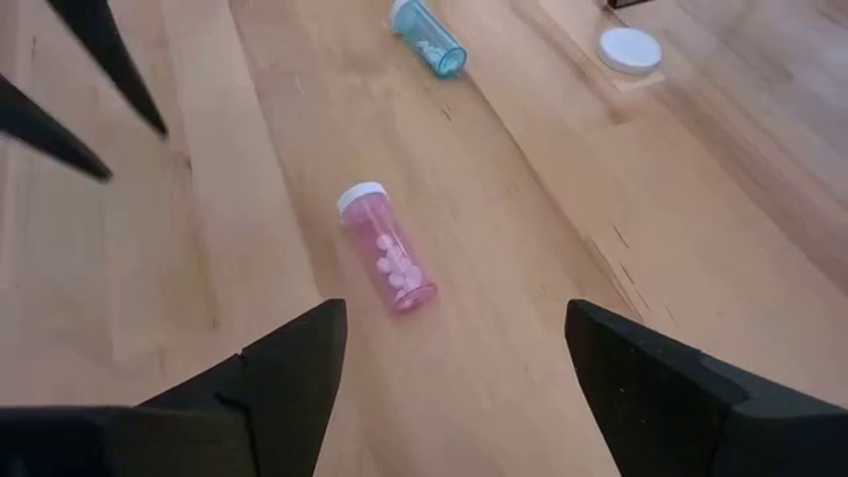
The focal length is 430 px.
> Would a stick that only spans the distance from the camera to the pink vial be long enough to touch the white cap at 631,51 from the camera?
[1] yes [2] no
2
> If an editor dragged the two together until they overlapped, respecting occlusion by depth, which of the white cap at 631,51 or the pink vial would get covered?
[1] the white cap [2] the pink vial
1
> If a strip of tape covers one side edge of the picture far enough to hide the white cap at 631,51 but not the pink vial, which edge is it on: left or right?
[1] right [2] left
1
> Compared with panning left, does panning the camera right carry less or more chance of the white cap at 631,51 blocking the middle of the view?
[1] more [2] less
1
